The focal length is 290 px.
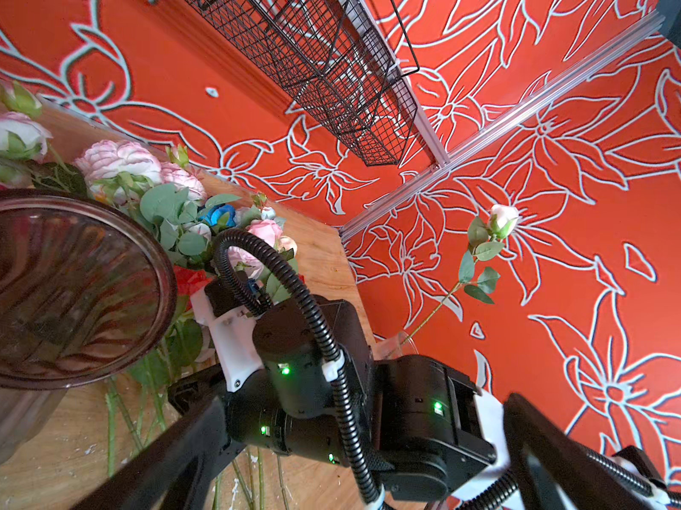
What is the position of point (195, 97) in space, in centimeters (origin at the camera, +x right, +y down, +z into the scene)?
(-23.8, -24.5, 48.6)

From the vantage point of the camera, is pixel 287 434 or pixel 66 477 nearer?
pixel 287 434

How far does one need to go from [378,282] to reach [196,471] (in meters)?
0.852

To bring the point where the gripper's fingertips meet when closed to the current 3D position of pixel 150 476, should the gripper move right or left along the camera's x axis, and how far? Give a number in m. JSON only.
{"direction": "left", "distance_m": 0.049}

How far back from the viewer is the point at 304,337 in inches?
7.37

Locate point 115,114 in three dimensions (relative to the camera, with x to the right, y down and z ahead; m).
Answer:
(-0.352, -0.207, 0.472)

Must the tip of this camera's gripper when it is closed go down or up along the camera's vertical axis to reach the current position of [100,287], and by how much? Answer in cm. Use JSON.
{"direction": "up", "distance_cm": 2.9}

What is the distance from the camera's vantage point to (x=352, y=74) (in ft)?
1.712

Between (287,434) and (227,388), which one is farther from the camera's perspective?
(227,388)

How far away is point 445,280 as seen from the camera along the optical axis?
0.800m

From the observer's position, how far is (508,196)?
29.00 inches

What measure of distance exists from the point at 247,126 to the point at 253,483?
0.541 m

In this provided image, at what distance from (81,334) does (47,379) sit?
0.203 ft

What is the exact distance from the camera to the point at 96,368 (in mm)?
149

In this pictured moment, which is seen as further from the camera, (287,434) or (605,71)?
(605,71)

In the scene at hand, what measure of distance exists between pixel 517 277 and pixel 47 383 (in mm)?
805

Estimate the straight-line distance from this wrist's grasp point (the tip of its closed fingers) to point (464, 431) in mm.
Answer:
149

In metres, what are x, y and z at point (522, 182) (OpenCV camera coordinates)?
(0.487, -0.182, 0.721)

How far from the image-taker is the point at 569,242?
0.643 m

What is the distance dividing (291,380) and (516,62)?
0.771 m

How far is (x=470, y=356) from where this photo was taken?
2.409 ft

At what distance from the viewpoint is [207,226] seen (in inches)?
18.37

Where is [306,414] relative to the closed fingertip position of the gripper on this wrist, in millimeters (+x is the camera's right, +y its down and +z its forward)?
(-29, 55, 109)

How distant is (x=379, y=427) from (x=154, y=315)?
16.6 centimetres

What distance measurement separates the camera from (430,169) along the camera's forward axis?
2.782 feet

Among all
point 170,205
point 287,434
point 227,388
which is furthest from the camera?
point 170,205

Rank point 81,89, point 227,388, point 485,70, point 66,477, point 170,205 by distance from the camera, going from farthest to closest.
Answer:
1. point 485,70
2. point 81,89
3. point 170,205
4. point 66,477
5. point 227,388
